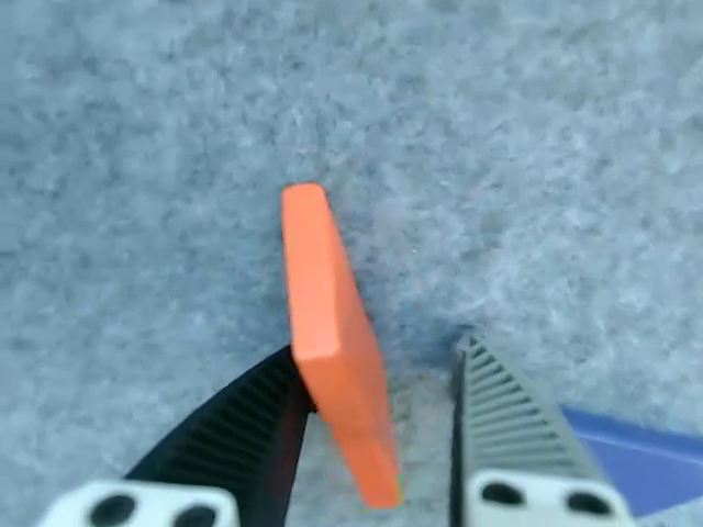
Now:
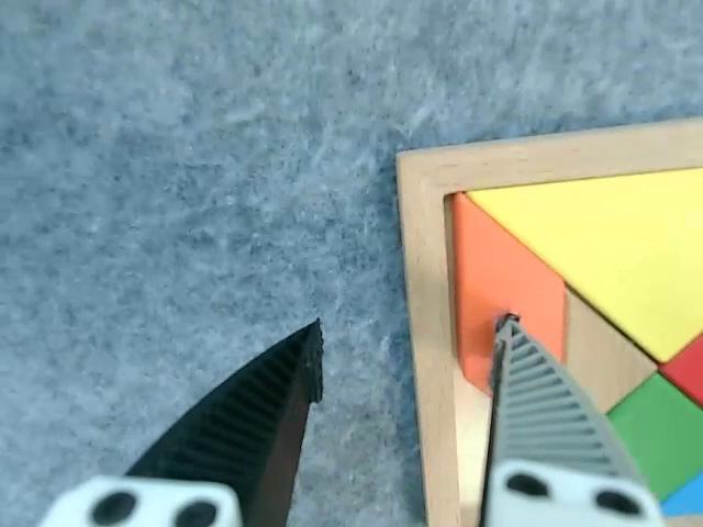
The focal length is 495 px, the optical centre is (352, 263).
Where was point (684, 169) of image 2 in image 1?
out of view
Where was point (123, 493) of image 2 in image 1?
on the gripper
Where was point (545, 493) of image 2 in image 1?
on the gripper
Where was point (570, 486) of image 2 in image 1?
on the gripper
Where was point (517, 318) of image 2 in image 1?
moved
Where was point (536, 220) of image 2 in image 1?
out of view
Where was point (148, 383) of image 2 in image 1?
[419, 220]
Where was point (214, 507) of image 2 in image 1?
on the gripper
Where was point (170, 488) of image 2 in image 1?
on the gripper
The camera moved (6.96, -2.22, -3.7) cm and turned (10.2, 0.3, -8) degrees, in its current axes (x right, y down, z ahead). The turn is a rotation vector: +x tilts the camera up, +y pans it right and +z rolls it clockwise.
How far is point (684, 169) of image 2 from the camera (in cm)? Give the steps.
Match in image 1: out of view, so can't triangulate
Depth ≈ 11.0 cm
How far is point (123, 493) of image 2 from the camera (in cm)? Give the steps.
Match in image 1: it moves with the camera, so can't triangulate
Depth ≈ 7.4 cm
